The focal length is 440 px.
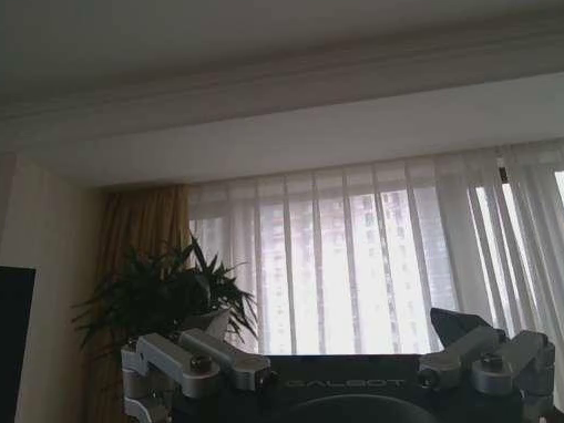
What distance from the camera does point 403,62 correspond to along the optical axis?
6.082 feet

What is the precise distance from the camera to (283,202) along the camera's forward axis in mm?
2769

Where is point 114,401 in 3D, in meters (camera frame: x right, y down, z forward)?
(-0.896, 1.023, 2.382)

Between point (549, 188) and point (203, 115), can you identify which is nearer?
point (203, 115)

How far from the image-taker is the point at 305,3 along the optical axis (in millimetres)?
1673

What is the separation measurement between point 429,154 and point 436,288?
2.725 ft

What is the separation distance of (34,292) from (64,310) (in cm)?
22.9

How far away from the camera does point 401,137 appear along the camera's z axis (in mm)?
2263

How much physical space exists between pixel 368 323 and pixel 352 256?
0.397 meters

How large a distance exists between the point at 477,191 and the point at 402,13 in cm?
125.7

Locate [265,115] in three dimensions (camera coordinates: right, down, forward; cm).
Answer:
(-7.1, -42.9, 196.7)

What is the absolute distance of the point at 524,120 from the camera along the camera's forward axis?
2.128 metres

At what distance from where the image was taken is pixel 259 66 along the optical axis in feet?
6.467

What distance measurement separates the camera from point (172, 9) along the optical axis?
167.4 centimetres

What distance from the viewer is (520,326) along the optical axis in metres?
2.120

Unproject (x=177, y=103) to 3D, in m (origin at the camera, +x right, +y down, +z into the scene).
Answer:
(-0.474, -0.497, 2.044)

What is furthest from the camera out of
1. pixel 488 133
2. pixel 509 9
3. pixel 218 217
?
pixel 218 217

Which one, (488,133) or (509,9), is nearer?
(509,9)

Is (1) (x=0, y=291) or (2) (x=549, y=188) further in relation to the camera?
(2) (x=549, y=188)

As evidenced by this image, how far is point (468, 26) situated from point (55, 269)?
232.3 cm

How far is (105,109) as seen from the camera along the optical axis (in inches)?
83.22

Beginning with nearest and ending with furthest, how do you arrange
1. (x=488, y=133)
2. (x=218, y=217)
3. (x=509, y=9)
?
(x=509, y=9), (x=488, y=133), (x=218, y=217)

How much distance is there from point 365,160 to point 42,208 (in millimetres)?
1754
